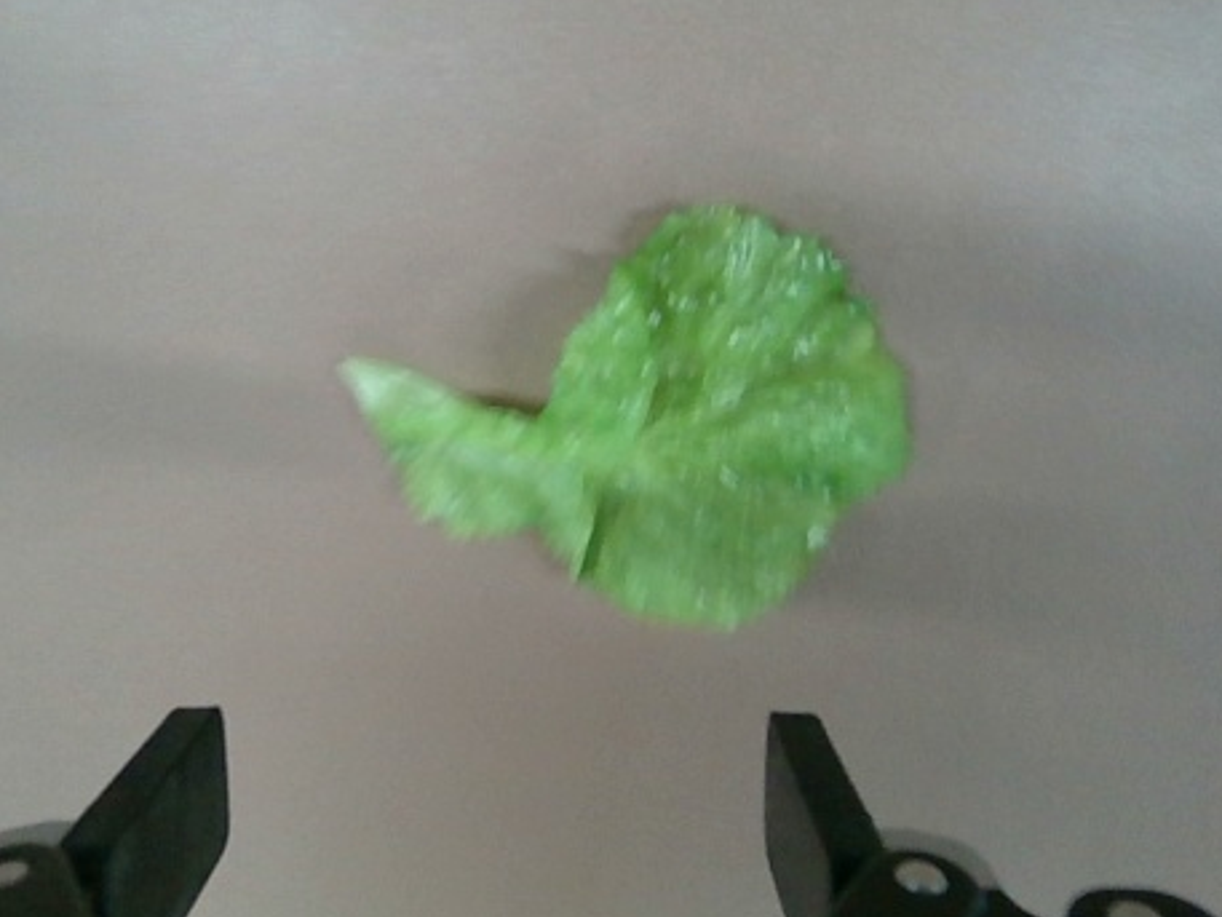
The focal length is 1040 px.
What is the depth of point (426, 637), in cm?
34.8
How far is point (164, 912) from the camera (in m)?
0.13
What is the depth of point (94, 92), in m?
0.31
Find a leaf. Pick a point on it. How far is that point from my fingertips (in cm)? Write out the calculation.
Where the fingertips would meet: pixel (494, 780), depth: about 16.4 cm
Leaf: pixel (725, 410), depth: about 31.2 cm
Ahead = object depth - fingertip depth = 31.2 - 16.4 = 14.8 cm
Right of the fingertips: about 6.0 cm
Down from the fingertips: about -5.6 cm
Total distance = sqrt(ahead^2 + right^2 + down^2) = sqrt(14.8^2 + 6.0^2 + (-5.6)^2) = 16.9 cm
